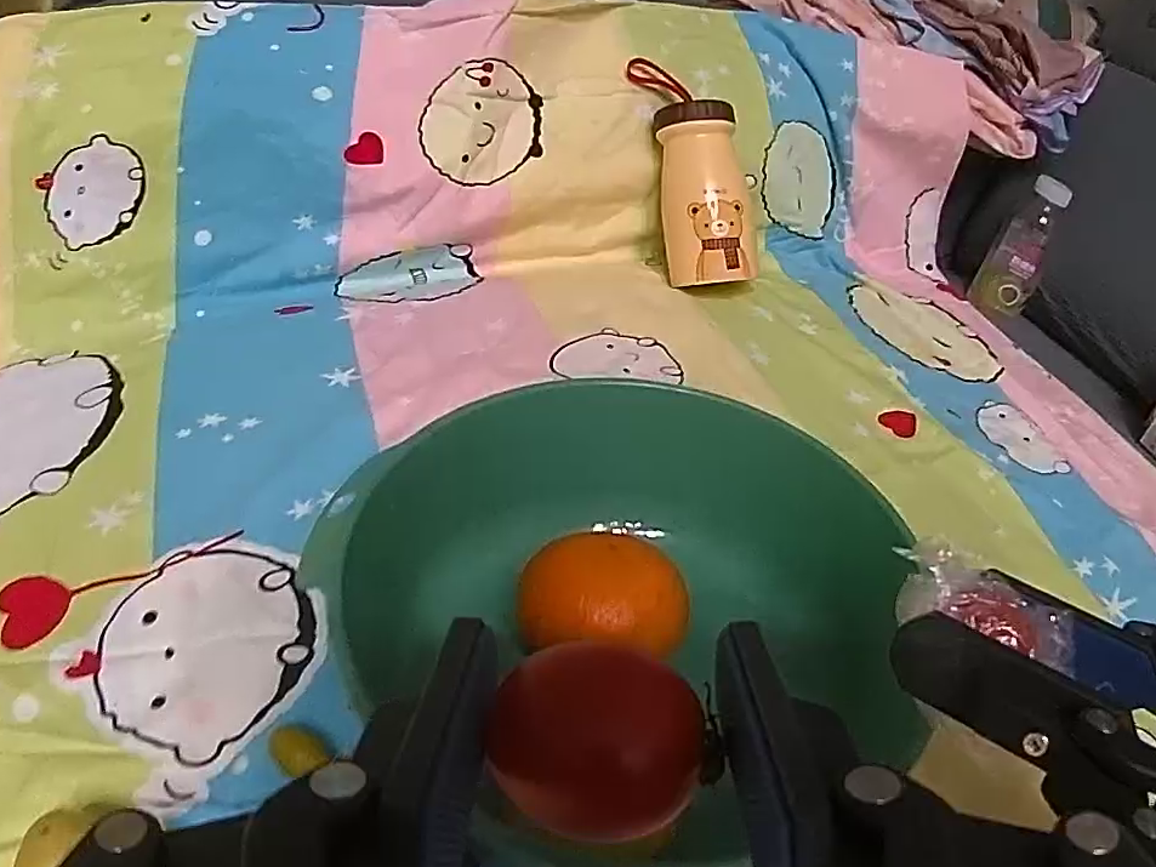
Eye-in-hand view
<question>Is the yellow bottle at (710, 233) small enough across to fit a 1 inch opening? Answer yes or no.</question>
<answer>no</answer>
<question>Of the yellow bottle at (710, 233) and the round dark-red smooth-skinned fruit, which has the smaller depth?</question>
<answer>round dark-red smooth-skinned fruit</answer>
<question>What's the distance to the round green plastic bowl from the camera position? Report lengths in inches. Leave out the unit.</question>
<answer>12.5</answer>
